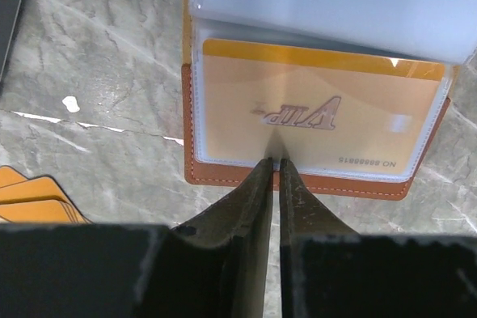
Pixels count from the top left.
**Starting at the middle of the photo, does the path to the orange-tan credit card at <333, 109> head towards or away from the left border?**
away from

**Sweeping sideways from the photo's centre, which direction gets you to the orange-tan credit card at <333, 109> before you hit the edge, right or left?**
right

